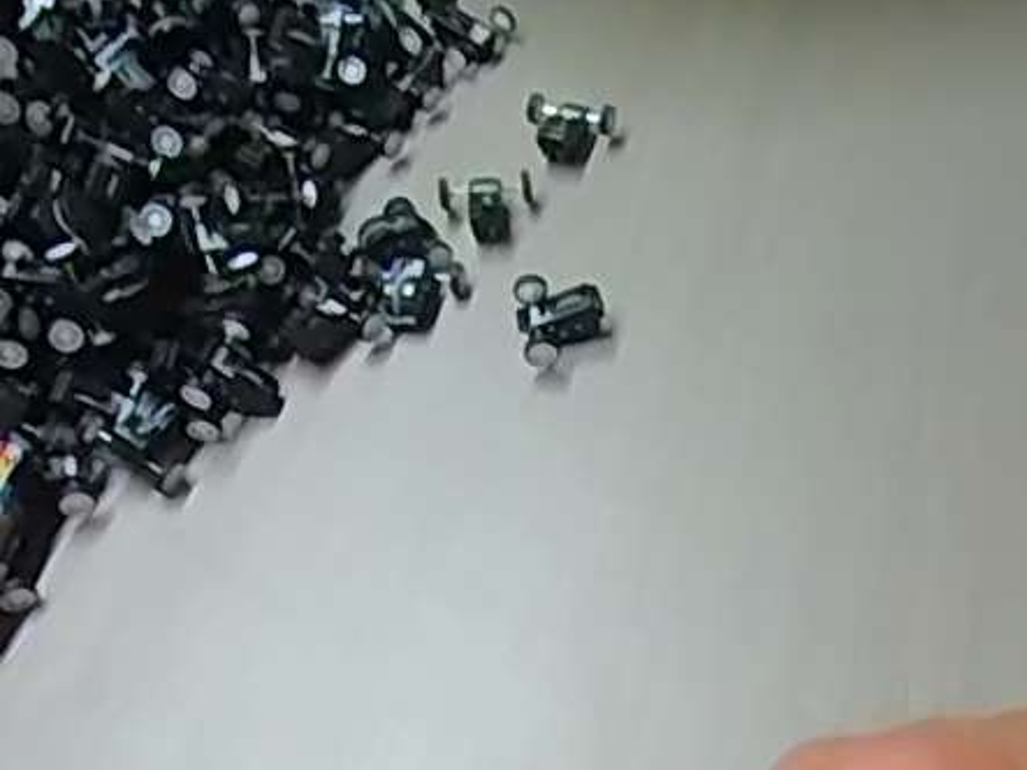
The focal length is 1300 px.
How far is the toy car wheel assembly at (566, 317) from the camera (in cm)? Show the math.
Edge pixels: (539, 275), (539, 373)
True size ≈ 3.1 cm
Size in the image = 373 - 275 = 98 px
Distance from the camera = focal length * true size / size in the image = 1300 * 3.1 / 98 = 41.1 cm
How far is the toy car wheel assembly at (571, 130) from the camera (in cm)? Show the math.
Edge pixels: (526, 118), (617, 118)
True size ≈ 3.3 cm
Size in the image = 617 - 526 = 91 px
Distance from the camera = focal length * true size / size in the image = 1300 * 3.3 / 91 = 47.1 cm
